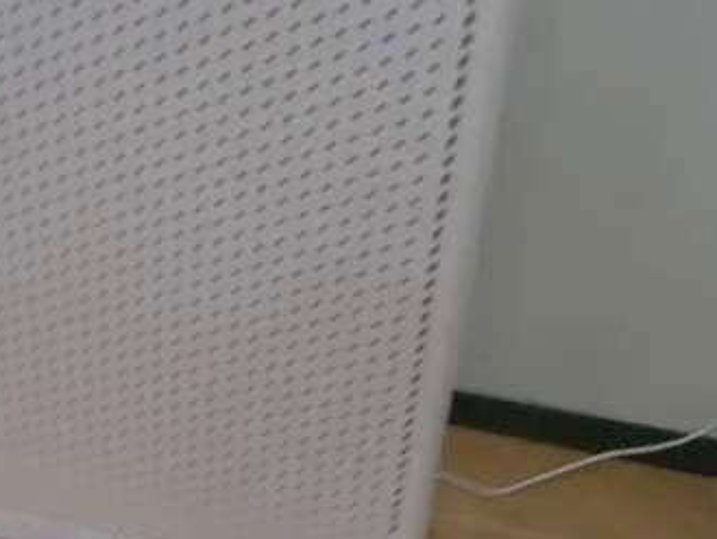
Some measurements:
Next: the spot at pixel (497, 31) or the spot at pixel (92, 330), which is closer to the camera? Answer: The spot at pixel (497, 31)
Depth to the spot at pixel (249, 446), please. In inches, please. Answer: Roughly 29 in
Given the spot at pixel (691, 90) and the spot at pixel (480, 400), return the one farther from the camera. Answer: The spot at pixel (480, 400)
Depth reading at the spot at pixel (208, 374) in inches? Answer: Roughly 29 in
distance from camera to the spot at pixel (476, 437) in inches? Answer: Roughly 49 in
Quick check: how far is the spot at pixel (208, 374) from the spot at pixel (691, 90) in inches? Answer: Roughly 28 in
